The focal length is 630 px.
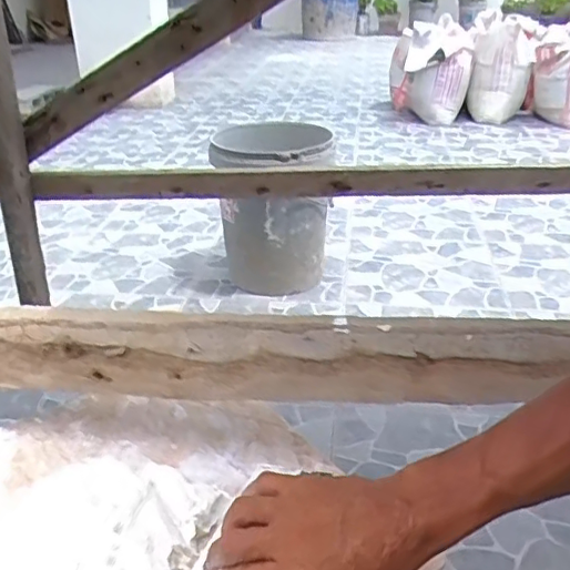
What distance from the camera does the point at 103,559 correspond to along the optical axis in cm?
47.4

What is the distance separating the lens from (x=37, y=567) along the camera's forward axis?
18.86 inches

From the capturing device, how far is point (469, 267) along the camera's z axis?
5.524ft

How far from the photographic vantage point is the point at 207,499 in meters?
0.533

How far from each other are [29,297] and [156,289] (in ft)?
1.323

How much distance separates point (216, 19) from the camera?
1.052 metres

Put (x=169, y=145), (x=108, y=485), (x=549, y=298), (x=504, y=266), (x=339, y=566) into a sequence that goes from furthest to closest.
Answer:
(x=169, y=145), (x=504, y=266), (x=549, y=298), (x=108, y=485), (x=339, y=566)

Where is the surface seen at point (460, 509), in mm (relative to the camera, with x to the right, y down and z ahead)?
(103, 132, 373)

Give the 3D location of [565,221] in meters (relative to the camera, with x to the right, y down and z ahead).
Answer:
(0.861, -0.196, 1.953)

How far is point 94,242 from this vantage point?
6.125 ft

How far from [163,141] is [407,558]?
104.52 inches

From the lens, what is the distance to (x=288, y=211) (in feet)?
4.668

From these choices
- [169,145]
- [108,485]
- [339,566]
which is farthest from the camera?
[169,145]

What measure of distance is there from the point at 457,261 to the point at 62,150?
1829 mm

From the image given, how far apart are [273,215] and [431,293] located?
45.8 centimetres

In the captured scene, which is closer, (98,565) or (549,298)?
(98,565)

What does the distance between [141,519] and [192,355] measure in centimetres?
13.8

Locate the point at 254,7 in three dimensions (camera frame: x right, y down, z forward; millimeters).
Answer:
(-50, -459, 1045)

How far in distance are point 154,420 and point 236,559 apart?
0.852 ft

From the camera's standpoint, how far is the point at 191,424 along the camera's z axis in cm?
63.8

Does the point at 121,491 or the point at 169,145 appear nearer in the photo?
the point at 121,491

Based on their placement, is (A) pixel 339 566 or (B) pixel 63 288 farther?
(B) pixel 63 288

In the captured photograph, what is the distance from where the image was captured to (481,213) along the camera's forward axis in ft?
6.457
